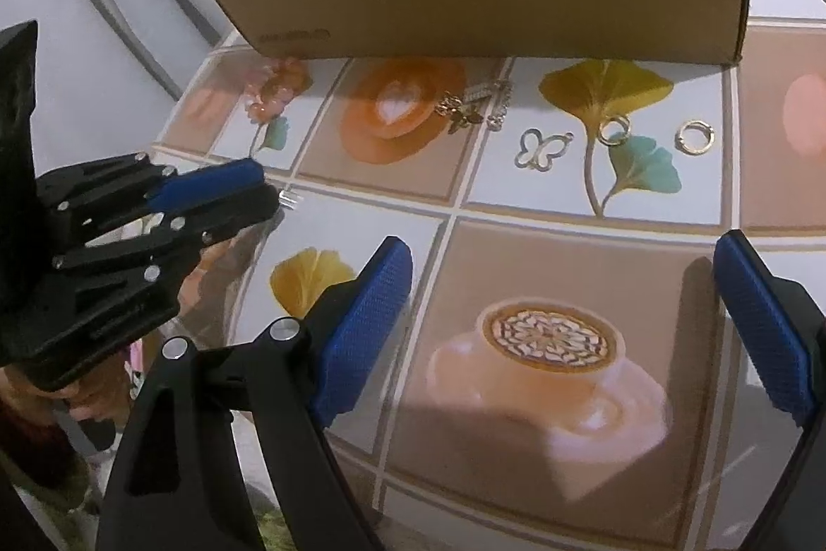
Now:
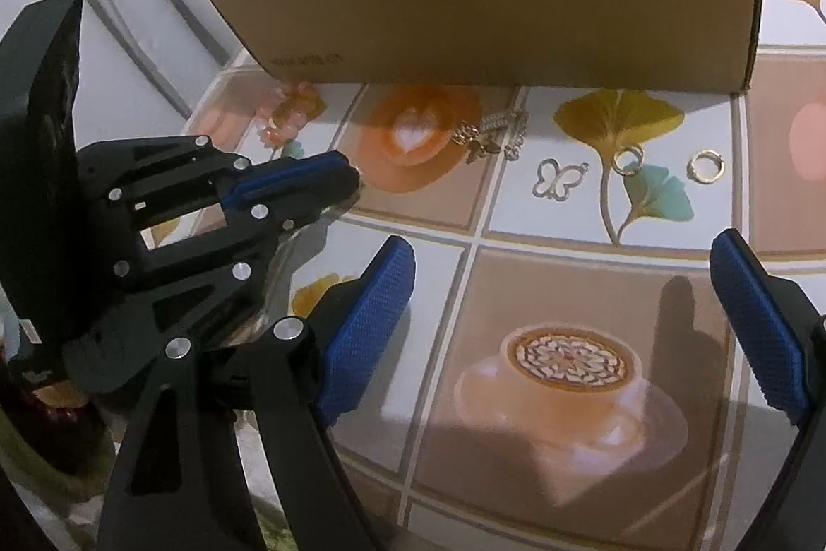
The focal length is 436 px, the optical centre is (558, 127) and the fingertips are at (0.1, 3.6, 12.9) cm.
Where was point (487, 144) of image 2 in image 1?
[470, 114]
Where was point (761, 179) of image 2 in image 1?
[752, 152]
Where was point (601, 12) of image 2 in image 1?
out of view
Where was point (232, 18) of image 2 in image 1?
out of view
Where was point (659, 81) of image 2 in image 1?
[647, 51]
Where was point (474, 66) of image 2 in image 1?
[458, 37]
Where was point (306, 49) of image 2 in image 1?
[292, 24]
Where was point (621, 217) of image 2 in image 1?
[605, 189]
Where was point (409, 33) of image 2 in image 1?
[394, 3]
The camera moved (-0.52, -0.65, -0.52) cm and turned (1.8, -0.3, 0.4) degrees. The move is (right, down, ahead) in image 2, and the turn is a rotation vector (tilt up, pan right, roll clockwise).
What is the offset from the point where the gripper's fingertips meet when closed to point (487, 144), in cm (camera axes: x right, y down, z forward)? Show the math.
Same point in image 1: (470, 114)
Lens distortion: small
Corrected for the turn = (470, 114) rotated by (-1.8, 0.3, -0.4) degrees = (472, 128)
Disparity in y = 128 − 144 = -16 px
Pixels from centre = 128 − 127 = 1 px
Depth = (focal length × move down − pixels from centre × move ahead) ÷ disparity = (436 × (-0.65) − 1 × (-0.52)) ÷ (-16) = (-283.4 − (-0.52)) ÷ (-16) = -282.88 ÷ (-16) = 17.7 cm
Right of the camera = (x − centre x) × depth ÷ focal length = (487 − 558) × 17.7 ÷ 436 = -2.9 cm
Down from the camera = (y − centre y) × depth ÷ focal length = (144 − 127) × 17.7 ÷ 436 = 0.7 cm
From the fingertips = (right, down, depth) − fingertips = (-2.9, 0.7, 17.7) − (0.1, 3.6, 12.9) = (-3.0, -2.9, 4.8) cm
Between the fingers? no
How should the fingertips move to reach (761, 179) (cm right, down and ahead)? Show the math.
Same point in image 1: (752, 152)
Lens distortion: too large to triangulate
Depth ≈ 14.2 cm
Right of the camera ≈ 7.2 cm
Down from the camera ≈ 1.8 cm
From the fingertips = (right, down, depth) − fingertips = (7.2, 1.8, 14.2) − (0.1, 3.6, 12.9) = (7.1, -1.8, 1.3) cm
Between the fingers? no
